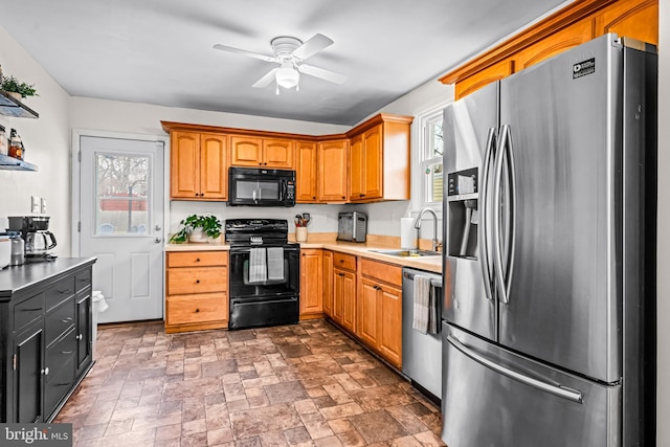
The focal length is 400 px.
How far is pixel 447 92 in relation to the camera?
11.4 ft

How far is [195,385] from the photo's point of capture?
2.78 m

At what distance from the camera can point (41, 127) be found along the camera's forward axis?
341cm

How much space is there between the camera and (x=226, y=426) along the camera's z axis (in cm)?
224

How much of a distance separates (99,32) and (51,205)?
1.76 metres

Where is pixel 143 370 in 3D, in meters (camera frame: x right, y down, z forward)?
(-1.47, 1.13, 3.07)

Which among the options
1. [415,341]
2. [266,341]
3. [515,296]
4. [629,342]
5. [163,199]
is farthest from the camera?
[163,199]

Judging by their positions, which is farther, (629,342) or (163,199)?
(163,199)

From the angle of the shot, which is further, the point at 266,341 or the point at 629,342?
the point at 266,341

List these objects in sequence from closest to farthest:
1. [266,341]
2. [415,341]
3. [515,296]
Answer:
[515,296], [415,341], [266,341]

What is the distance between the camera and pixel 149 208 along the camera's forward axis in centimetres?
450

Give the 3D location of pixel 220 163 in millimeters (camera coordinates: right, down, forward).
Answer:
(-1279, -666, 4438)

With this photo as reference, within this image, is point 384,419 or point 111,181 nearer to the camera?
point 384,419

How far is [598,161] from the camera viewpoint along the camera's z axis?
1324 millimetres

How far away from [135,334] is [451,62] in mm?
3936

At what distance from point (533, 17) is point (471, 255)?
169cm

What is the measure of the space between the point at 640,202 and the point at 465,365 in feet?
3.33

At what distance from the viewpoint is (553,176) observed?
4.79 ft

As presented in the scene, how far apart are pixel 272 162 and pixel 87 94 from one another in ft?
6.70

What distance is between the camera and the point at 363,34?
2.77 meters

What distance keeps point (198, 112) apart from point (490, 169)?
3.91 metres

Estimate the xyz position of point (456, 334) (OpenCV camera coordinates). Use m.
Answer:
(0.60, 0.55, 1.97)

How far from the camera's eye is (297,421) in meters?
2.30
